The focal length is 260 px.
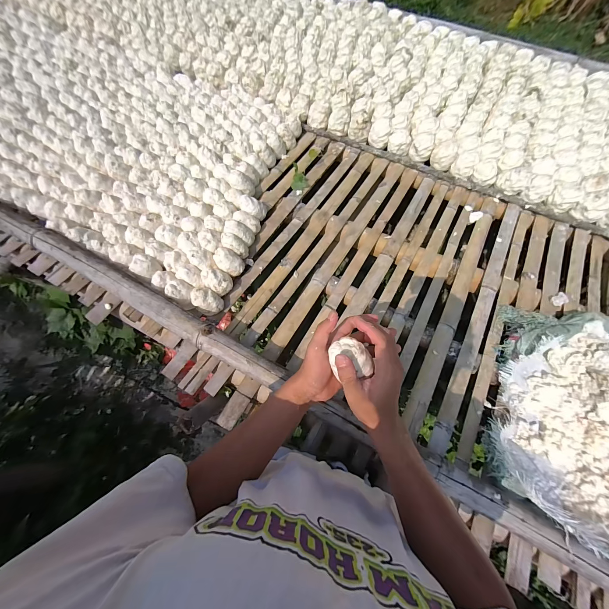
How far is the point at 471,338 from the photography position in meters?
0.70

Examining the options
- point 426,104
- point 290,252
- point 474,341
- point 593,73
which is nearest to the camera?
point 474,341

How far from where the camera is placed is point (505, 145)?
3.153ft

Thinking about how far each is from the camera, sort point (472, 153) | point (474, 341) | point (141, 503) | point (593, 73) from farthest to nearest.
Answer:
point (593, 73)
point (472, 153)
point (474, 341)
point (141, 503)

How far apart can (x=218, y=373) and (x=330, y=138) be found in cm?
100.6

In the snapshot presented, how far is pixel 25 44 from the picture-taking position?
3.648ft

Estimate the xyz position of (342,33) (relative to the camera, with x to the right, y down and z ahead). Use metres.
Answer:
(0.181, -1.293, 1.252)

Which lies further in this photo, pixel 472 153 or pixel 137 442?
pixel 137 442

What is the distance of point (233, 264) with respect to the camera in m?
0.73

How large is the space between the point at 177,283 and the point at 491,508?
0.81 metres

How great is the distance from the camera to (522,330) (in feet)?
2.23

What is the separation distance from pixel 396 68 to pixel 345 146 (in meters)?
0.45

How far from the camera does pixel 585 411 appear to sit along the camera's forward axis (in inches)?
22.67

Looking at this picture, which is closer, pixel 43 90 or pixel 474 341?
pixel 474 341

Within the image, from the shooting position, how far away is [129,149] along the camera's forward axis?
0.88 m

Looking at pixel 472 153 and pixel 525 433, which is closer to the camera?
pixel 525 433

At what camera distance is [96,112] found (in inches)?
37.83

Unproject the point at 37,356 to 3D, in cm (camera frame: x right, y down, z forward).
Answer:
(-136.8, 26.6, 134.3)

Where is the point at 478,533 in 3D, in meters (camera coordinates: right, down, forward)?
(0.344, 0.452, 0.518)

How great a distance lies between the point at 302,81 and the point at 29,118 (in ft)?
3.31

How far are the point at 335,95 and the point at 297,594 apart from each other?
1.37m

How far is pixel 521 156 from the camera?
95.2 cm

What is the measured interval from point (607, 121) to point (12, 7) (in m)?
2.64
